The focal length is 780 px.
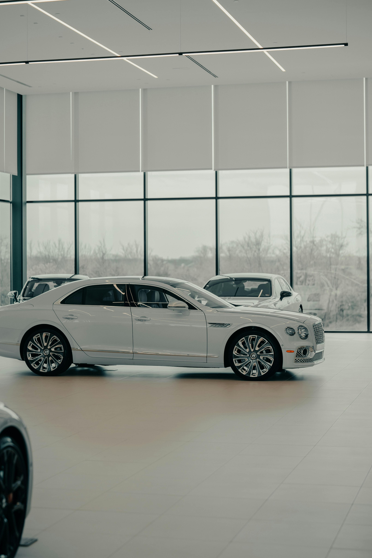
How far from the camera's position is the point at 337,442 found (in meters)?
6.77

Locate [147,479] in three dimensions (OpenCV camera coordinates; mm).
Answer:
(-269, 1411, 5594)

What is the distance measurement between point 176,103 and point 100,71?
2.59 meters

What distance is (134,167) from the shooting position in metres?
19.2

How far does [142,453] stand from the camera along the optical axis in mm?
6358

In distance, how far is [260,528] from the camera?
14.8 feet

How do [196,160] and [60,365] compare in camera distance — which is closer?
[60,365]

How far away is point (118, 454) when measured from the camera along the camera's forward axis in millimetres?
6348

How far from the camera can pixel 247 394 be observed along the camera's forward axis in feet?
30.7

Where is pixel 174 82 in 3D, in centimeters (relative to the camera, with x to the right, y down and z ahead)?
(-26, -461, 1819)

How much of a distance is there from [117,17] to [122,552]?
34.1 ft

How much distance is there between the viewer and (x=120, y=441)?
681 centimetres

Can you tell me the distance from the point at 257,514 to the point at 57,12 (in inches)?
390

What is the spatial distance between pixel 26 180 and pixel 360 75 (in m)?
8.70

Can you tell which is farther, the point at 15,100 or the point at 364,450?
the point at 15,100

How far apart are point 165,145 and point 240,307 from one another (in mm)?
9167

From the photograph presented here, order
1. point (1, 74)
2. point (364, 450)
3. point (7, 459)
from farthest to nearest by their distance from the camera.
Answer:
point (1, 74)
point (364, 450)
point (7, 459)

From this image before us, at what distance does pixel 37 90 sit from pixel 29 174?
7.13 ft

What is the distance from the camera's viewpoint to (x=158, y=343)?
10527mm

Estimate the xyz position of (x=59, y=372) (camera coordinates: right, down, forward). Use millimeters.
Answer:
(-1777, 1314, 11024)

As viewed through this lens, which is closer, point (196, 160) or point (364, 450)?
point (364, 450)

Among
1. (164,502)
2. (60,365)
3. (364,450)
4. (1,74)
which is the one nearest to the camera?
(164,502)

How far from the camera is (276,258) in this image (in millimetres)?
18752
